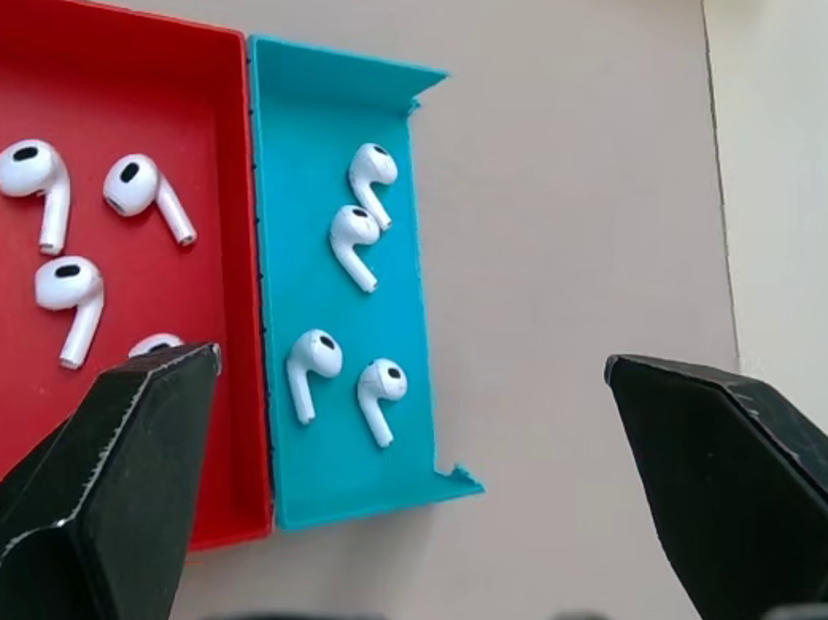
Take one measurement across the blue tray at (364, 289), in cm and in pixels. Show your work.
Real span ≈ 15.0 cm
Edge pixels: (349, 53), (380, 513)
Span in the image = √((380 - 349)² + (513 - 53)²) = 461 px
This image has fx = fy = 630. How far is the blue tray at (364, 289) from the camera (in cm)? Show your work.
Depth = focal length · real span / span in the image = 630 · 15.0 / 461 = 20.5 cm
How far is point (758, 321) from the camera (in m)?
0.344
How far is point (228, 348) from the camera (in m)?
0.200
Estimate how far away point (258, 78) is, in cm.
19.1
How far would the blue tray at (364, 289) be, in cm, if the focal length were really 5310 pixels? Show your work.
Depth = focal length · real span / span in the image = 5310 · 15.0 / 461 = 172.8 cm
